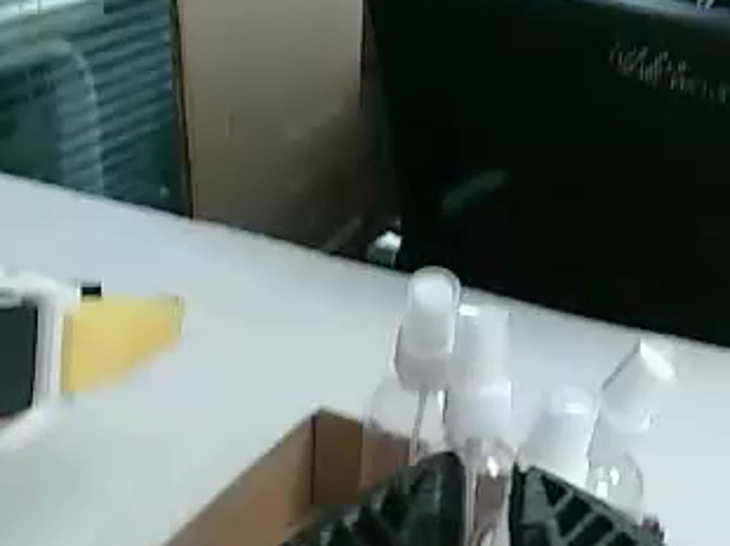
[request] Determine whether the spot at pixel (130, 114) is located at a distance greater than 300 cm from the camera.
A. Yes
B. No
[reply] B
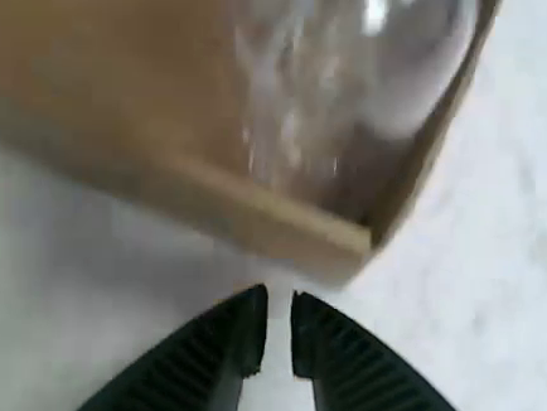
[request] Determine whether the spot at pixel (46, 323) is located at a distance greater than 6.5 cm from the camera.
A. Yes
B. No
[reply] A
